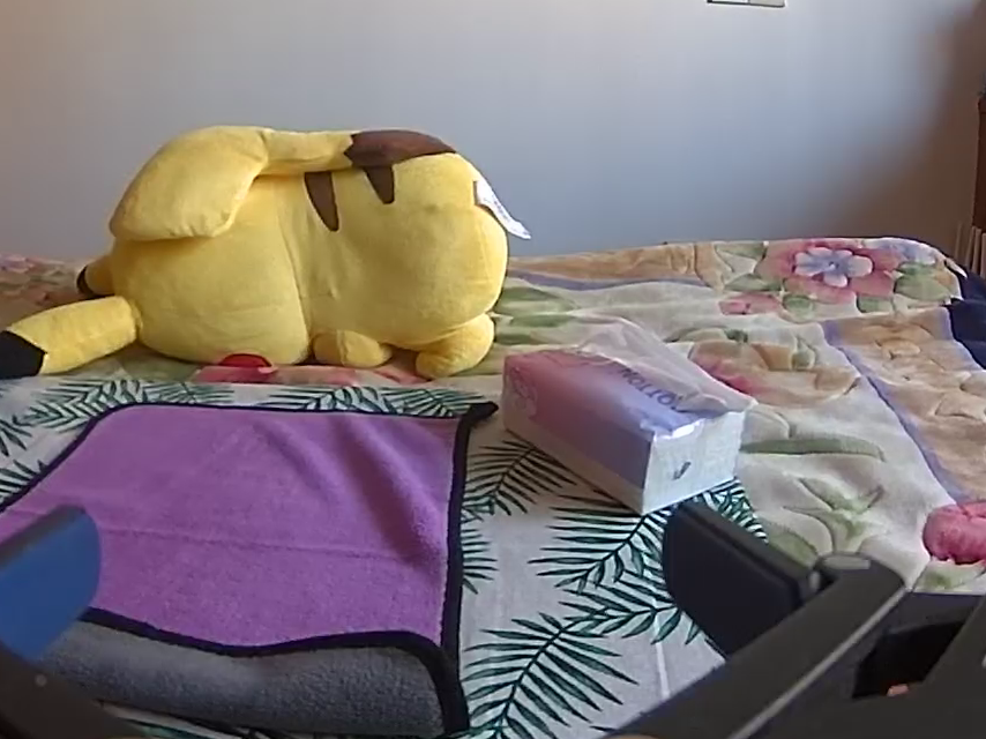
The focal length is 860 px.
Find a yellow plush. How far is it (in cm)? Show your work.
Pixel: (288, 248)
Edges: (250, 127), (250, 353)
Size in the image = 353 - 127 = 226 px
True size ~ 21.3 cm
Depth = focal length * true size / size in the image = 860 * 21.3 / 226 = 81.1 cm
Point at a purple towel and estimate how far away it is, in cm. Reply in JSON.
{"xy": [249, 530], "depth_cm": 47.5}
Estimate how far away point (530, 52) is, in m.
1.657
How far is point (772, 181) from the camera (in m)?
1.655
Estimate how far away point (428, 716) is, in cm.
30.9
